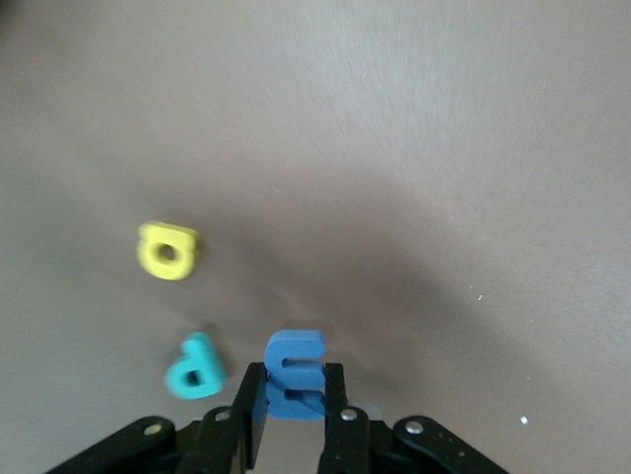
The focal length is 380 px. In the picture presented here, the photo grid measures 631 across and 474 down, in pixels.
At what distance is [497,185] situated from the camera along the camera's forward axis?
16.3 centimetres

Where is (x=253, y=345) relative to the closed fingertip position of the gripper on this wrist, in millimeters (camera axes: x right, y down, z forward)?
(-22, -10, 27)

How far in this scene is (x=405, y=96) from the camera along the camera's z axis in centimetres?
15.9

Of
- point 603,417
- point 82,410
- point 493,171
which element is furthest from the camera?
point 82,410

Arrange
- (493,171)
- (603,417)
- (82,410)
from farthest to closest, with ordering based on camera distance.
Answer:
(82,410) → (603,417) → (493,171)

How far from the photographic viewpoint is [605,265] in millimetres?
167

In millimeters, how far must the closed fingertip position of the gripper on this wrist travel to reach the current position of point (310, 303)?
38

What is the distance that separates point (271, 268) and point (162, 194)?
0.062 meters

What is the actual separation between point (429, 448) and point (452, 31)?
0.491 feet

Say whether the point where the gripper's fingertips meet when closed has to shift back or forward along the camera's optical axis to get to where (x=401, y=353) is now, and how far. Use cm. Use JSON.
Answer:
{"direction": "forward", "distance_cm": 2.1}

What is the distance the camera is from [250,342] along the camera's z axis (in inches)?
7.52

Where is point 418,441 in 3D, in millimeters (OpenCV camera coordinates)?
(27, 54, 102)

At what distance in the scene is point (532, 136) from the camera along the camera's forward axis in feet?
0.517

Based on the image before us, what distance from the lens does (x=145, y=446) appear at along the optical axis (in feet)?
0.333

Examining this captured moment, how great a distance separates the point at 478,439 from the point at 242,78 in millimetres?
207

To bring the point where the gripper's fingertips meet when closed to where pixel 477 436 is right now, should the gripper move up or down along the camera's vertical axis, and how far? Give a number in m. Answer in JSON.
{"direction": "down", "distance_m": 0.037}

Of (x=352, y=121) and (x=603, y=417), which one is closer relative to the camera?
(x=352, y=121)

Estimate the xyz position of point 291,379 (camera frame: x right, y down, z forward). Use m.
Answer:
(-0.011, 0.056, 0.154)

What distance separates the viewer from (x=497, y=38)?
0.494 ft

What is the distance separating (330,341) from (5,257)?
0.170 meters

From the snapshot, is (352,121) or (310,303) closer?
(352,121)

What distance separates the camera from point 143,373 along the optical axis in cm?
20.1

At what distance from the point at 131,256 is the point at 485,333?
17.4 centimetres

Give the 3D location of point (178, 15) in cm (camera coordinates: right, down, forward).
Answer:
(-5.9, -9.5, 15.9)

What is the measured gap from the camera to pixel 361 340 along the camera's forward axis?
186mm

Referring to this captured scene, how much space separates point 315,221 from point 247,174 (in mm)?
37
